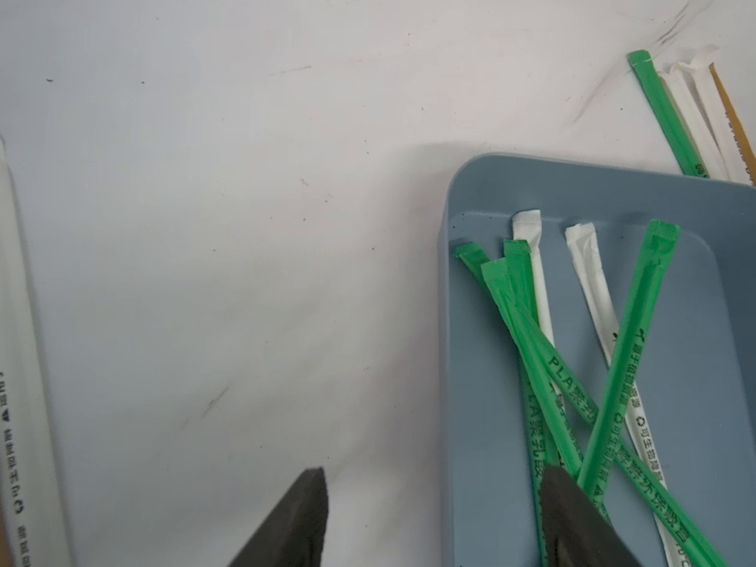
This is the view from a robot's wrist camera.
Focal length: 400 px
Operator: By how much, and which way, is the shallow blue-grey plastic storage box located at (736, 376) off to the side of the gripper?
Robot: Best guess: 16.2 cm to the right.
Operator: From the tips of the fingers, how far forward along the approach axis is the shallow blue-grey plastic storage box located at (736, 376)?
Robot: Approx. 10.7 cm.
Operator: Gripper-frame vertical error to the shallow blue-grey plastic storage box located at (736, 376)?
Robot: It's 6.1 cm down.
